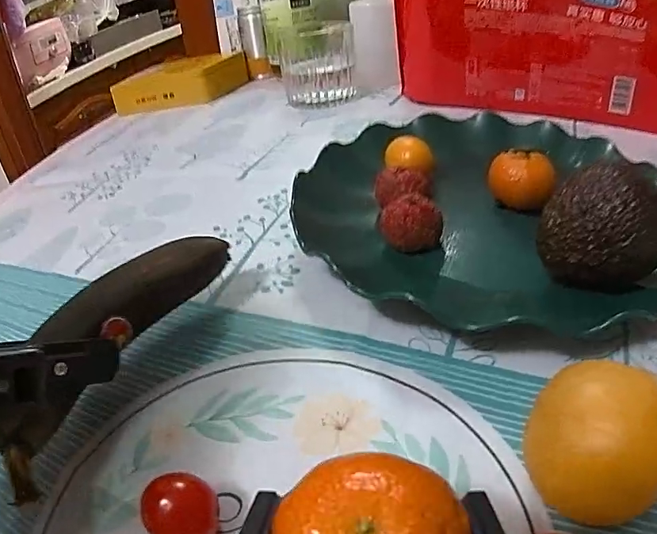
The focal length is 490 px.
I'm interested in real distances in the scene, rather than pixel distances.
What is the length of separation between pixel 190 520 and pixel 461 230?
203mm

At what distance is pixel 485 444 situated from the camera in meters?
0.162

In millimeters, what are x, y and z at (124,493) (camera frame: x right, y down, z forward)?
(-84, 86, 166)

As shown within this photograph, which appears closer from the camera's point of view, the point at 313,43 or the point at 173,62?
the point at 313,43

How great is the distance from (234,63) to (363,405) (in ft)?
1.864

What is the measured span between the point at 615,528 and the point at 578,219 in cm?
13.2

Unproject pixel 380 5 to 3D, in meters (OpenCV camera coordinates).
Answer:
(0.050, -0.305, 0.500)

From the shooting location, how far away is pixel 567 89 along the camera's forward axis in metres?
0.401

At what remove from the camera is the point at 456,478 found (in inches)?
6.02

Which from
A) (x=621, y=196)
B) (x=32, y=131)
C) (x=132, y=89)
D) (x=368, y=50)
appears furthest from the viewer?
(x=32, y=131)

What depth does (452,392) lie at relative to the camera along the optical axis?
0.184m

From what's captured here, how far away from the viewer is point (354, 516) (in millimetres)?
88

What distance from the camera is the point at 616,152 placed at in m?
0.300

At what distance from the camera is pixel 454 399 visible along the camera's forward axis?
0.181 metres

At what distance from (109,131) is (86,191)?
208 millimetres

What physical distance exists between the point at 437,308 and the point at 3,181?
1.511 metres

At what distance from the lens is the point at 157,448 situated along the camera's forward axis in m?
0.182

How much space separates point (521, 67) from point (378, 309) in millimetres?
312

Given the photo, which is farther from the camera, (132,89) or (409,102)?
(132,89)

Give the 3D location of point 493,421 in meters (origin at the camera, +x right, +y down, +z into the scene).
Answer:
(0.063, 0.057, 0.170)

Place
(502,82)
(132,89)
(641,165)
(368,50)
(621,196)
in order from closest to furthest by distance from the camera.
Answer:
1. (621,196)
2. (641,165)
3. (502,82)
4. (368,50)
5. (132,89)

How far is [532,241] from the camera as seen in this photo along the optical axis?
0.250 meters

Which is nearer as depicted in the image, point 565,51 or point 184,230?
point 184,230
